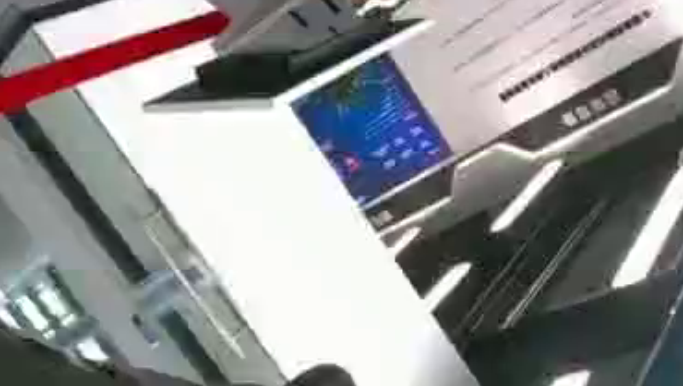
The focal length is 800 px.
pixel (148, 6) depth estimate:
12.2 feet.
true distance pixel (122, 250) to pixel (148, 6):
3.6 feet.
dist pixel (575, 141) to pixel (512, 21):
3.4 feet.
pixel (512, 21) distance from lens:
19.5 feet.
estimated depth of pixel (338, 231):
12.5 feet.
distance from camera to pixel (122, 250):
12.6 feet.
depth to pixel (377, 87):
19.4 feet.
